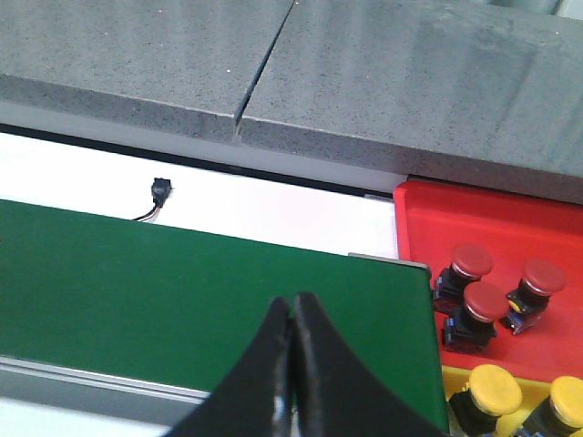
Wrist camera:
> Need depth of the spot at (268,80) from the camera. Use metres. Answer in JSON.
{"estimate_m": 0.583}
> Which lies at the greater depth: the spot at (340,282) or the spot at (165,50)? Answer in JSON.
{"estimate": "spot at (165,50)"}
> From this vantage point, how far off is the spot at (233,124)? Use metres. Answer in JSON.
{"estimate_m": 0.521}
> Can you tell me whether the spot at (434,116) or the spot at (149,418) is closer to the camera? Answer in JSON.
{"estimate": "spot at (149,418)"}
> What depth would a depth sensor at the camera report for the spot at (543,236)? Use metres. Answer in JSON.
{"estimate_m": 0.549}
